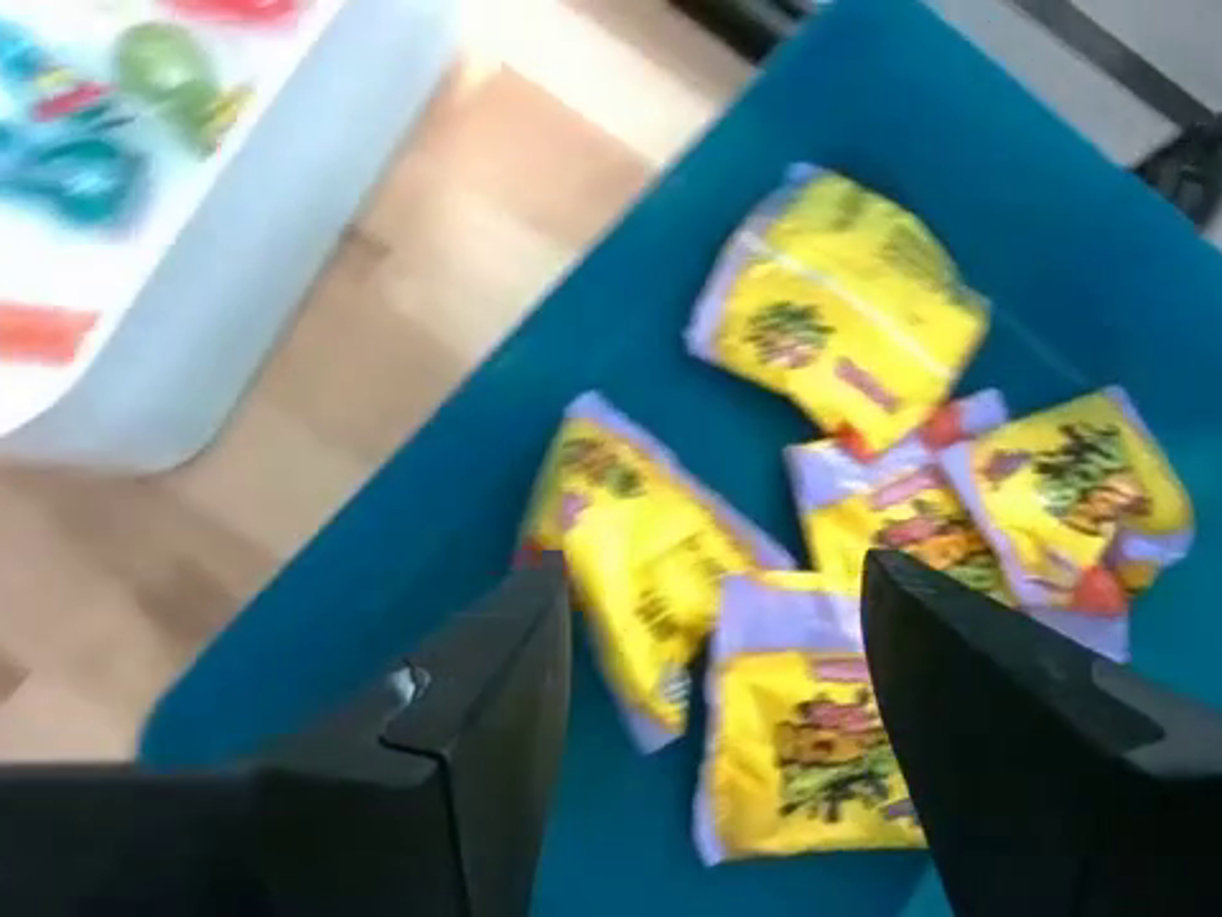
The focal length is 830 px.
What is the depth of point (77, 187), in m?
0.223
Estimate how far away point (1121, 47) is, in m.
1.456
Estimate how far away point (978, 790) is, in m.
0.077
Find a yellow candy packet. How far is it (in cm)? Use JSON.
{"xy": [843, 317], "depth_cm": 24.9}
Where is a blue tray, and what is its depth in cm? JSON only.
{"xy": [882, 100], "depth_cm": 23.8}
